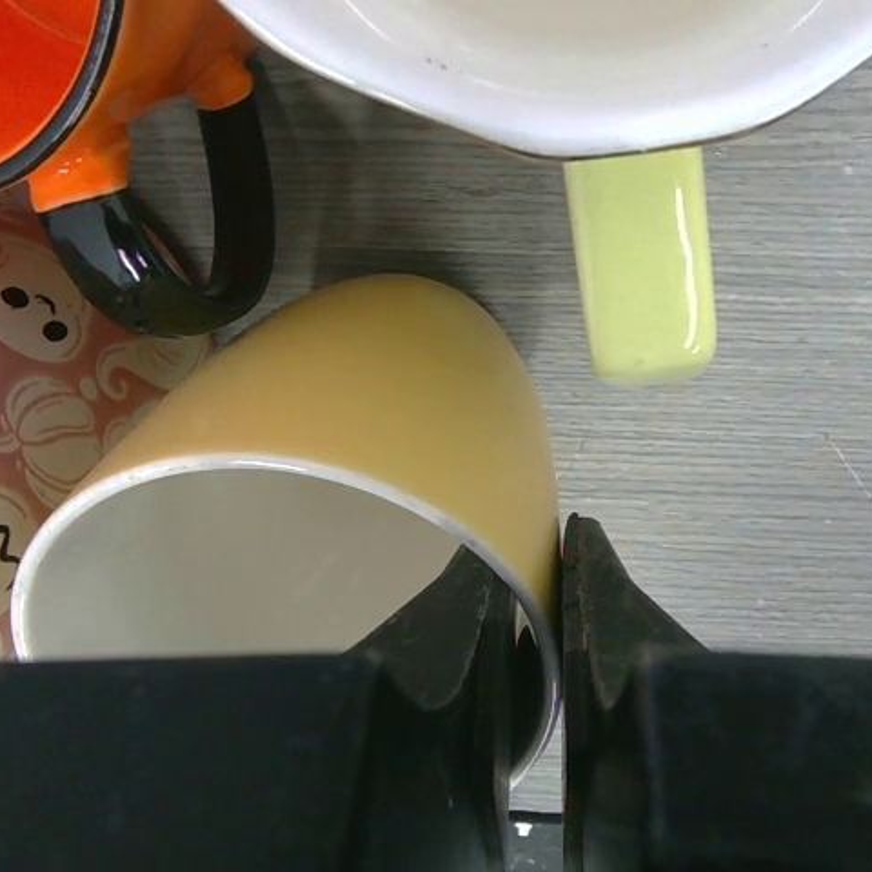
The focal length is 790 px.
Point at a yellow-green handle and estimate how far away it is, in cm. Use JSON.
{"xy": [634, 195], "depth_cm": 8.3}
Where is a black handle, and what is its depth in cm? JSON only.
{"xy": [148, 298], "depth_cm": 12.2}
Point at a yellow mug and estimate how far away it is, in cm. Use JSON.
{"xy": [340, 455], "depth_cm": 10.3}
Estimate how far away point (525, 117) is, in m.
0.07
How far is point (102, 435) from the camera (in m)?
0.15
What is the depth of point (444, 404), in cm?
12.3
